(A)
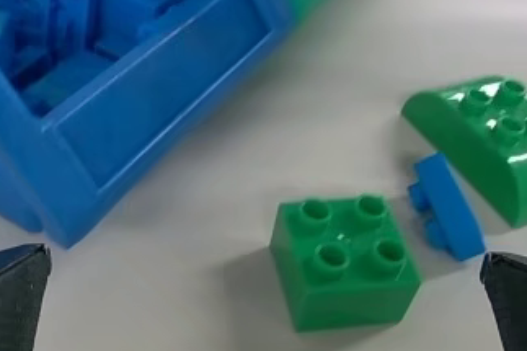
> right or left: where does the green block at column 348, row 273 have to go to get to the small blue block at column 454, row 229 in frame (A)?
right
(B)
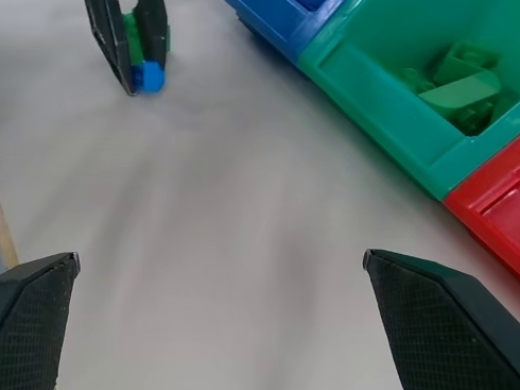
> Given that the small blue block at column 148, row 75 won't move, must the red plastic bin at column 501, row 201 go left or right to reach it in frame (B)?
left
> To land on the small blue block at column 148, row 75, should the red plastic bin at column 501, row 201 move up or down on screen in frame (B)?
up
